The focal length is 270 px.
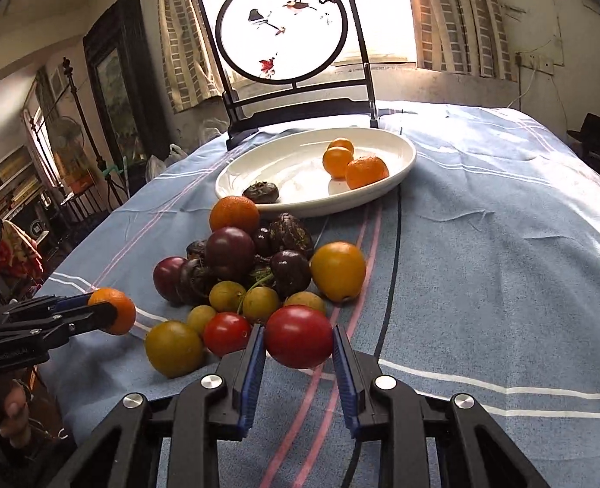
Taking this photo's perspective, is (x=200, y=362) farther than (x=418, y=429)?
Yes

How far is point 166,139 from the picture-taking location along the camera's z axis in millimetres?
1509

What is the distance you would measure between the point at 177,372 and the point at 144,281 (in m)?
0.150

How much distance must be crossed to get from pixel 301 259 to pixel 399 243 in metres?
0.090

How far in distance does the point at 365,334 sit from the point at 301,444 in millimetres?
75

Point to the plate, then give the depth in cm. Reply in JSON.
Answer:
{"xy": [298, 165], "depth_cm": 38.6}

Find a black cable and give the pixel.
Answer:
[393, 273]

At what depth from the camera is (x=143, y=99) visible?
127.9cm

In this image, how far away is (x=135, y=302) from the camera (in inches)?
8.84

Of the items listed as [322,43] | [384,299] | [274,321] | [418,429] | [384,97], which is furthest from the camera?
[384,97]

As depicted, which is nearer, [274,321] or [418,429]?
[418,429]

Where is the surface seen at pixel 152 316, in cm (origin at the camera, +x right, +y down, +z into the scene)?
(-13.2, 6.2, 20.4)

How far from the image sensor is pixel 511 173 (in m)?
0.273

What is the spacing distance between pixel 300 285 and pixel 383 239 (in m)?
0.094

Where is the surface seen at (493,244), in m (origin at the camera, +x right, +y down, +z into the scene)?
(0.156, -0.003, 0.174)

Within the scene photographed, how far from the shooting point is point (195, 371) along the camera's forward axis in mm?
143

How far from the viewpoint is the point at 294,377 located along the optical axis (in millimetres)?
136

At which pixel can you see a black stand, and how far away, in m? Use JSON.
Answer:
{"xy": [293, 58], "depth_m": 0.500}

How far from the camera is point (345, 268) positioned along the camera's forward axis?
16.4 cm

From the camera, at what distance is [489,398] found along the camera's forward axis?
0.303ft

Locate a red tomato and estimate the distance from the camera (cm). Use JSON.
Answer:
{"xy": [298, 336], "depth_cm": 11.1}
